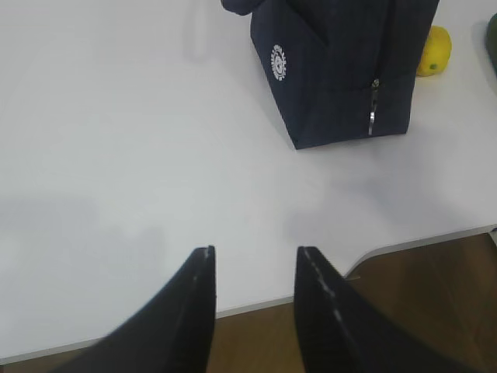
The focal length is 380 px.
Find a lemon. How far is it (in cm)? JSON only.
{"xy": [434, 52], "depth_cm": 45.2}
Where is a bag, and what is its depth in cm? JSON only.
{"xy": [342, 63], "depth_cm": 32.1}
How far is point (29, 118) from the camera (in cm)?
45.2
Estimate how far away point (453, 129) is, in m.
0.432
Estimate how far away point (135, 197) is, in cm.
39.5
